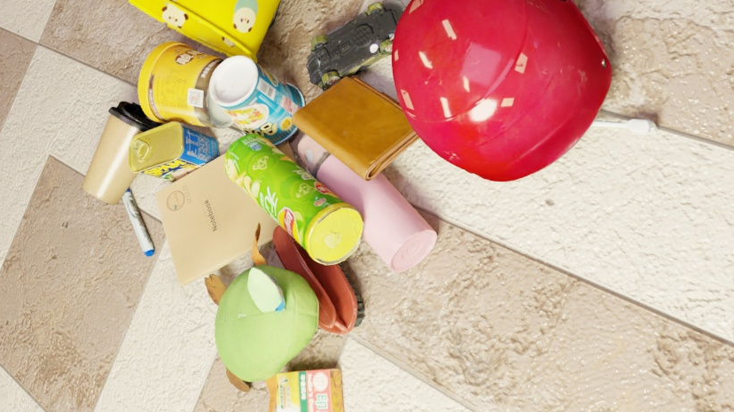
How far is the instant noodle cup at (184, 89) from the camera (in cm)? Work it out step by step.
Opposite edges: (144, 113), (226, 113)
True size across the view ≈ 11.4 cm
Size in pixels = 226 − 144 = 82 px
Focal length ≈ 810 px
Distance = focal length × true size ÷ size in pixels = 810 × 11.4 ÷ 82 = 112.6 cm
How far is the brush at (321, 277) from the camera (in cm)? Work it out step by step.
Opposite edges: (277, 226), (342, 334)
True size across the view ≈ 14.7 cm
Size in pixels = √((342 − 277)² + (334 − 226)²) = 126 px
Distance = focal length × true size ÷ size in pixels = 810 × 14.7 ÷ 126 = 94.5 cm
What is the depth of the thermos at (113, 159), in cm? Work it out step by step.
Opposite edges: (138, 104), (96, 199)
True size across the view ≈ 15.3 cm
Size in pixels = √((138 − 96)² + (199 − 104)²) = 104 px
Distance = focal length × true size ÷ size in pixels = 810 × 15.3 ÷ 104 = 119.2 cm
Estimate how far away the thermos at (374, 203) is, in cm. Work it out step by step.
Opposite edges: (299, 132), (418, 263)
True size across the view ≈ 20.7 cm
Size in pixels = √((418 − 299)² + (263 − 132)²) = 177 px
Distance = focal length × true size ÷ size in pixels = 810 × 20.7 ÷ 177 = 94.7 cm
